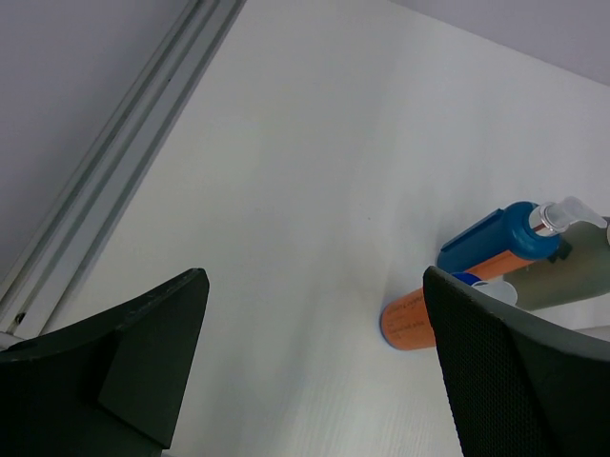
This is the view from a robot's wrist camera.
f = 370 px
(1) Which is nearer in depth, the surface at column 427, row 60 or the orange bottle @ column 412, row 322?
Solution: orange bottle @ column 412, row 322
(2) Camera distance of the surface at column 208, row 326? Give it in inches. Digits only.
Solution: 15.0
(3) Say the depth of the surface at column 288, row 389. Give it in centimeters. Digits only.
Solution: 37.1
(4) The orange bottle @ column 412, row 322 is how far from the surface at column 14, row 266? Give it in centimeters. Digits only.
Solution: 40.8
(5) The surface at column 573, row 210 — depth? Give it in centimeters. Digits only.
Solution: 28.9
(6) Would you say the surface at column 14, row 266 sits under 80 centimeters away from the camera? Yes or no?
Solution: Yes.
